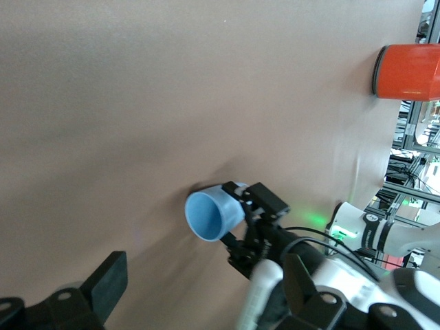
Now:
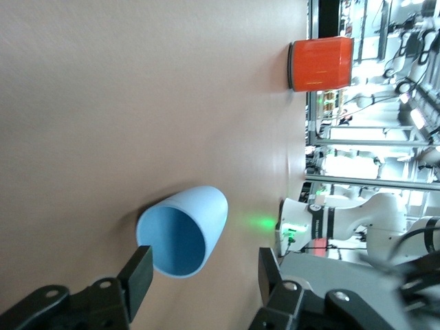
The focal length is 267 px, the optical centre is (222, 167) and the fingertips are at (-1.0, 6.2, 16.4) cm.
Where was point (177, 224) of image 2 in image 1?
[213, 211]
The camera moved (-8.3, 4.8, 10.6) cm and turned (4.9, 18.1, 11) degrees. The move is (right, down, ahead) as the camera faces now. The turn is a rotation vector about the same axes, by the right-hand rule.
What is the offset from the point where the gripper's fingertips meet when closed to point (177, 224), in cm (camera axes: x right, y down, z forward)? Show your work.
Match in image 1: (213, 211)
Lens distortion: small
With the camera's turn undone = (213, 211) rotated by (-4.9, -18.1, -11) degrees = (136, 248)
Parallax in x = 136 − 177 = -41 px
Pixels from centre = 136 − 222 = -86 px
Depth = (focal length × move right − pixels from centre × move ahead) / parallax = (267 × (-8.3) − (-86) × 10.6) / (-41) = (-2216.1 − (-911.6)) / (-41) = -1304.5 / (-41) = 31.8 cm
Right of the camera = (x − centre x) × depth / focal length = (177 − 222) × 31.8 / 267 = -5.4 cm
Down from the camera = (y − centre y) × depth / focal length = (224 − 167) × 31.8 / 267 = 6.8 cm
Offset = (right, down, depth) − fingertips = (-5.4, 6.8, 31.8) − (-1.0, 6.2, 16.4) = (-4.4, 0.6, 15.4) cm
If I closed now, would that point be between the fingertips? no
